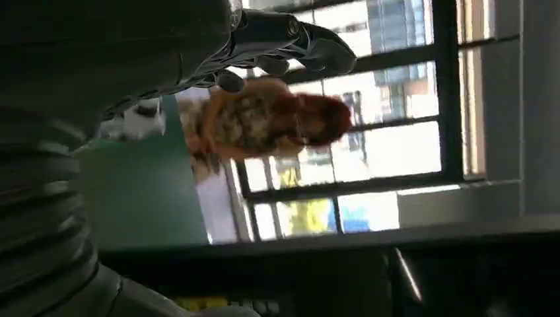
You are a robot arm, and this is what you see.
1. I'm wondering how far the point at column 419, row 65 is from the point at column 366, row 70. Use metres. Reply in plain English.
The 3D distance between the point at column 366, row 70 and the point at column 419, row 65 comes to 0.37 m.
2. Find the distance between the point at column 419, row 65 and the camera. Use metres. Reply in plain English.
The distance from the camera to the point at column 419, row 65 is 2.08 m.
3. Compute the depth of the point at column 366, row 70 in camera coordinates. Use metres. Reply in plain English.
Seen from the camera, the point at column 366, row 70 lies at a depth of 2.15 m.
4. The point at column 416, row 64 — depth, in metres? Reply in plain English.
The point at column 416, row 64 sits 2.08 m from the camera.
